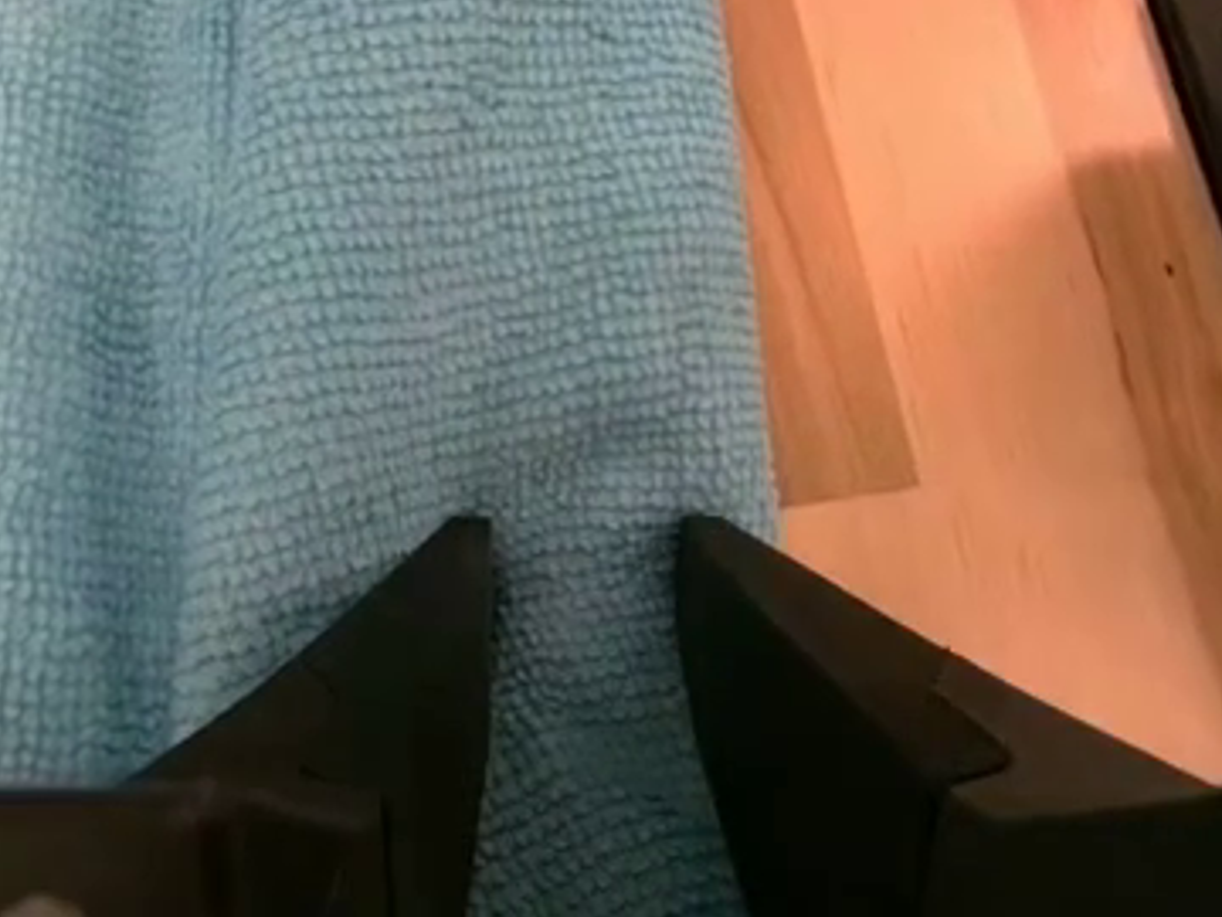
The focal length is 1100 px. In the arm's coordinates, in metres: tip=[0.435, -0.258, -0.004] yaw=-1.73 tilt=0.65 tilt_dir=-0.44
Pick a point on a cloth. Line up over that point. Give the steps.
Cloth: at (585, 572)
Where the gripper would land: (573, 570)
Offset right in the picture: about 0.000 m
Offset up in the picture: about -0.001 m
Picture right, in the arm's axes = (cos(yaw), sin(yaw)) = (cos(-1.73), sin(-1.73)) = (-0.159, -0.987)
Picture up, in the arm's axes = (-sin(yaw), cos(yaw)) = (0.987, -0.159)
Move = offset right * picture right + offset up * picture up = 0.000 * (-0.159, -0.987) + (-0.001) * (0.987, -0.159) = (-0.001, 0.000) m
Target = tip + move = (0.435, -0.258) + (-0.001, 0.000) = (0.434, -0.258) m
Length of the move = sqrt((-0.001)^2 + 0.000^2) = 0.001 m
Lined up to begin with (within 0.02 m)? 0.001 < 0.02, so yes
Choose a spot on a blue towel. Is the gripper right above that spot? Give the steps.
Blue towel: at (588, 490)
Where the gripper would land: (573, 570)
Offset right in the picture: about 0.000 m
Offset up in the picture: about 0.007 m
Picture right, in the arm's axes = (cos(yaw), sin(yaw)) = (cos(-1.73), sin(-1.73)) = (-0.159, -0.987)
Picture up, in the arm's axes = (-sin(yaw), cos(yaw)) = (0.987, -0.159)
Move = offset right * picture right + offset up * picture up = 0.000 * (-0.159, -0.987) + 0.007 * (0.987, -0.159) = (0.007, -0.001) m
Target = tip + move = (0.435, -0.258) + (0.007, -0.001) = (0.442, -0.259) m
Length of the move = sqrt(0.007^2 + (-0.001)^2) = 0.007 m
Lined up (within 0.02 m)? 0.007 < 0.02, so yes
